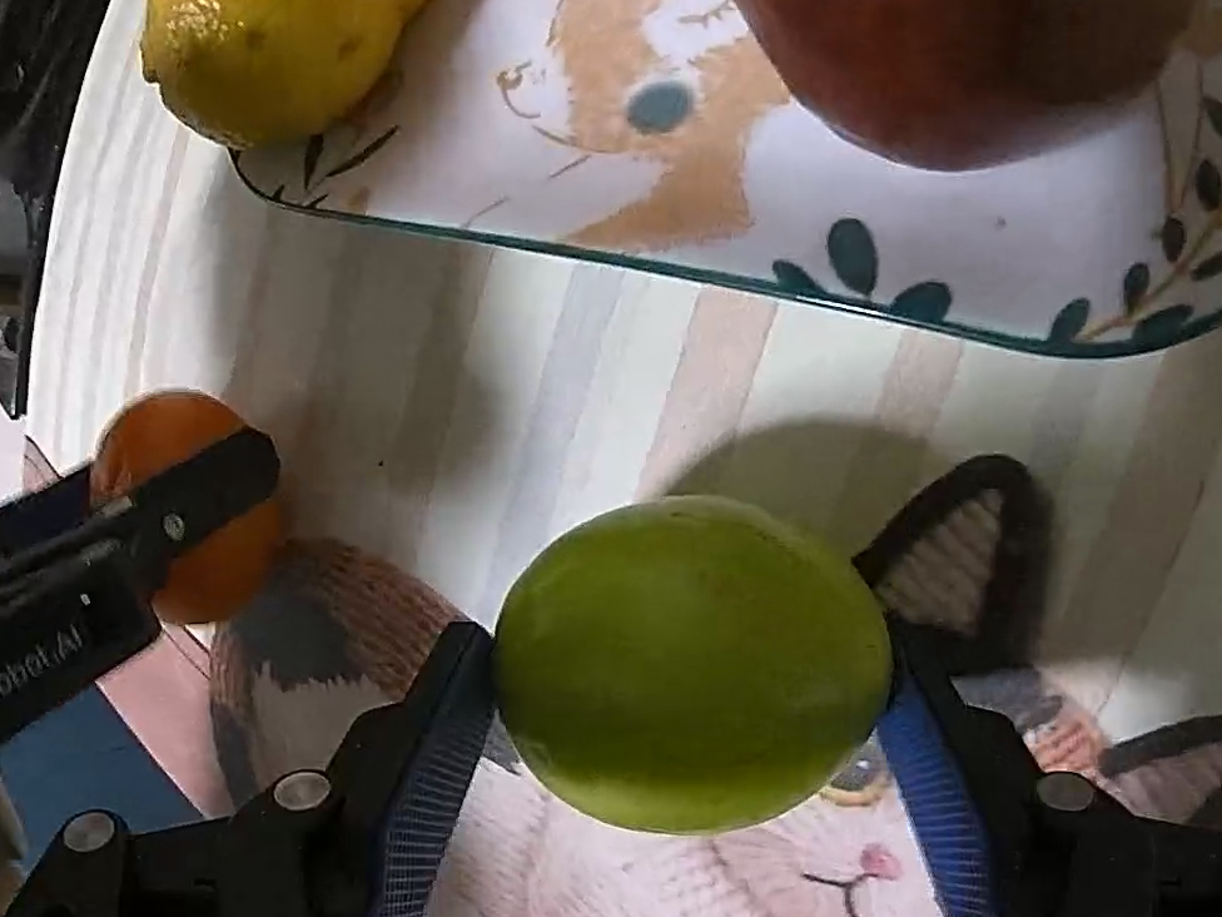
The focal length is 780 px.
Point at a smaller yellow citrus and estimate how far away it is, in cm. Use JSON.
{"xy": [279, 4], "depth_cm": 11.8}
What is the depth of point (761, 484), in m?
0.140
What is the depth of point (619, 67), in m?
0.139
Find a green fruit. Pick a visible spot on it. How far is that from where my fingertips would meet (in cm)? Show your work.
Where the fingertips would meet: pixel (687, 655), depth ≈ 12.9 cm
Green fruit: pixel (696, 660), depth ≈ 8.9 cm
Forward = object depth - fingertip depth = 8.9 - 12.9 = -4.0 cm
Right of the fingertips ≈ 0.1 cm
Down from the fingertips ≈ -1.1 cm
Distance = √(forward² + right² + down²) = √((-4.0)² + 0.1² + (-1.1)²) = 4.1 cm
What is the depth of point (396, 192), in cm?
14.6
